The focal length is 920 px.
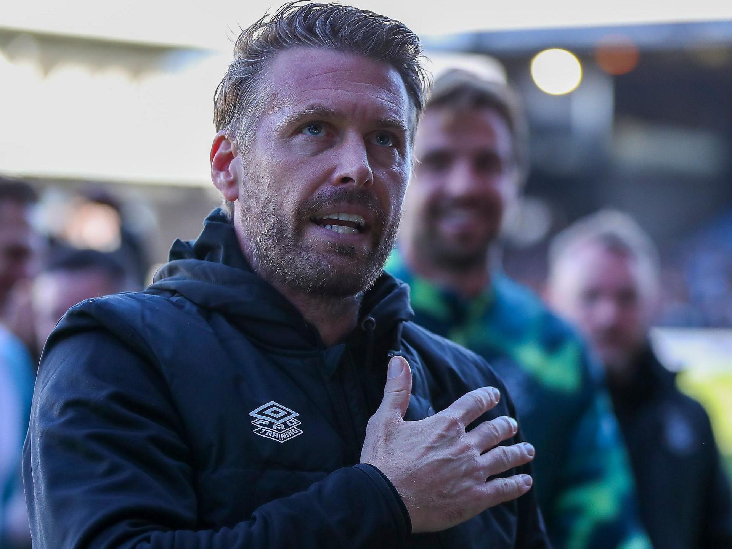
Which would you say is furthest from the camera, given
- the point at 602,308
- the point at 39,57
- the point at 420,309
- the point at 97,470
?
the point at 39,57

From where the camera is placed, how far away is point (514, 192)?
3.25 meters

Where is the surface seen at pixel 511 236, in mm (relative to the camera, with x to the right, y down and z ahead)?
(3917, -1025, 24920)

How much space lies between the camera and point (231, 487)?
1.44 metres

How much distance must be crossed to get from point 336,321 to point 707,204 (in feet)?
88.4

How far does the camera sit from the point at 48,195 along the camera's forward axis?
13456mm

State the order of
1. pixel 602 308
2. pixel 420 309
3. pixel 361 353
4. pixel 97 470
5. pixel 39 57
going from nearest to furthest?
pixel 97 470, pixel 361 353, pixel 420 309, pixel 602 308, pixel 39 57

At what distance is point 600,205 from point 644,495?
73.1ft

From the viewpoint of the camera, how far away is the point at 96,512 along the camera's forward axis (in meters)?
1.30

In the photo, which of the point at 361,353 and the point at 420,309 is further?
the point at 420,309

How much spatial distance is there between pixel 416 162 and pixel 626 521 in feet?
4.12

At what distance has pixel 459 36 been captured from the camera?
1980cm

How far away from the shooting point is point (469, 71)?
322 cm

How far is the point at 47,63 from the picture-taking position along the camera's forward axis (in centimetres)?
1238

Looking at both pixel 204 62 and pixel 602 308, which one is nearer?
pixel 602 308

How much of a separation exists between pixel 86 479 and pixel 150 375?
0.21m

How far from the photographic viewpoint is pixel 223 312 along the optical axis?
1.62 meters

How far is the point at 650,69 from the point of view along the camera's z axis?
85.7 feet

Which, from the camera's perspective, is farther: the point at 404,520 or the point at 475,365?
the point at 475,365

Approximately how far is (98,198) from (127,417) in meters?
4.42

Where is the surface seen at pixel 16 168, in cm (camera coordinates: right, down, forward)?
(-481, -146, 1248)

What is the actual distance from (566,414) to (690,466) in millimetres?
1275

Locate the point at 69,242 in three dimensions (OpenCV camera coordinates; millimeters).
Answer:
(-1766, -190, 5424)
